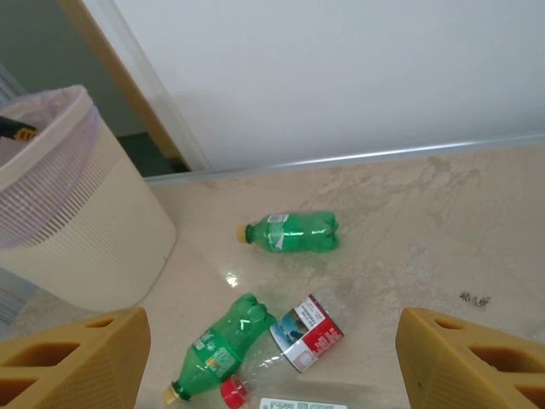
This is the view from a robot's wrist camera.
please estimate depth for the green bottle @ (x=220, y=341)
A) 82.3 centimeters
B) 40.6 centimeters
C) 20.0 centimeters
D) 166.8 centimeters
B
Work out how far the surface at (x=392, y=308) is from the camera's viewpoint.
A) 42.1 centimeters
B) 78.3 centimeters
A
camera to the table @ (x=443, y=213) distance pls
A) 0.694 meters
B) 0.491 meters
B
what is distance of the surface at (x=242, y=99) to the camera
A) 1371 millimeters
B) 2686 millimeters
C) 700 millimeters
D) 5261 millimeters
C
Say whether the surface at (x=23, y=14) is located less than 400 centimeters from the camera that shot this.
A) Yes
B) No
A
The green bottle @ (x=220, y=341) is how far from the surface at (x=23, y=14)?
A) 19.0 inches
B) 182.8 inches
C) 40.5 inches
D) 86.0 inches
D
